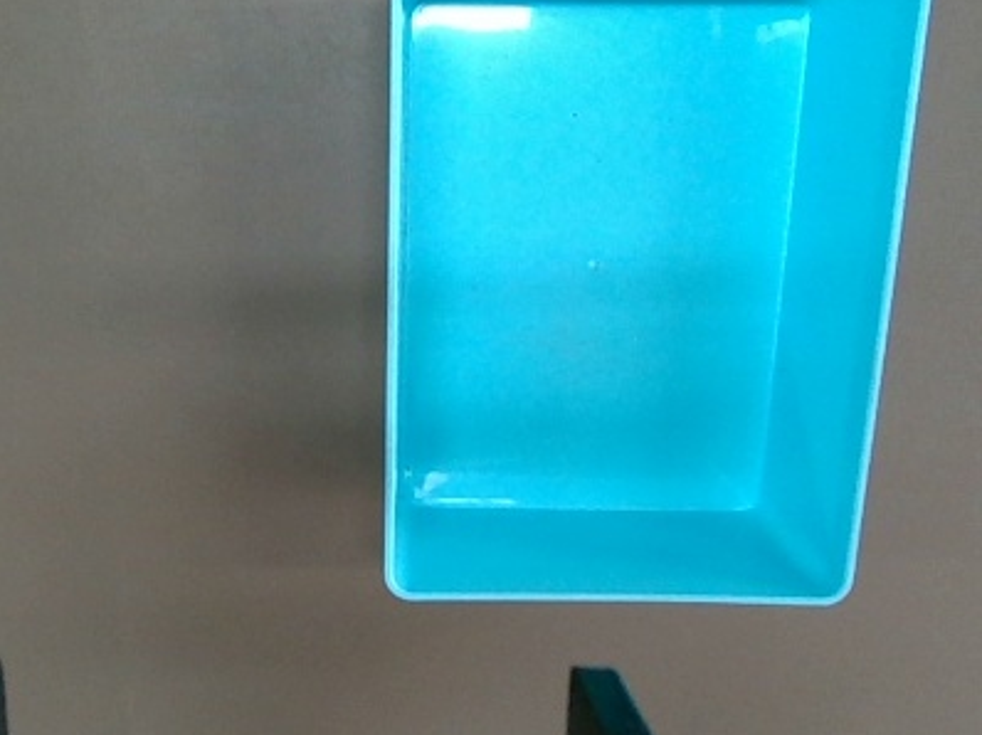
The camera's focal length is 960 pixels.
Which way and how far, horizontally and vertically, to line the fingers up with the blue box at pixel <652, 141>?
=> 17.8 centimeters right; 12.9 centimeters up
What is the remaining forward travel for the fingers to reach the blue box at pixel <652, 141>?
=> 38.4 centimeters
